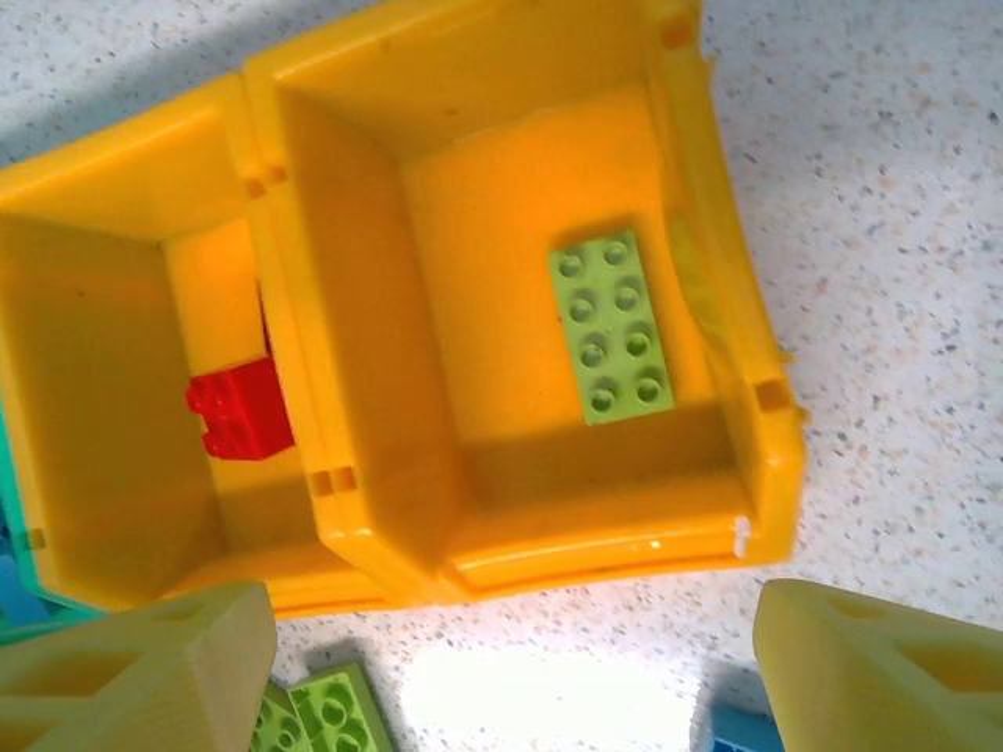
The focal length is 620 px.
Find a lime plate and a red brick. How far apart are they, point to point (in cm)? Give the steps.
Lime plate: pixel (611, 331), depth ≈ 21.5 cm
Red brick: pixel (245, 409), depth ≈ 19.7 cm
Difference in the image plane ≈ 12.4 cm
Depth difference = 21.5 - 19.7 = 1.8 cm
Straight-line distance = √(difference in the image plane² + depth difference²) = √(12.4² + 1.8²) = 12.5 cm
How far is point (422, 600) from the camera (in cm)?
20.7
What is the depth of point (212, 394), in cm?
20.1
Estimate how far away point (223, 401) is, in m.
0.200
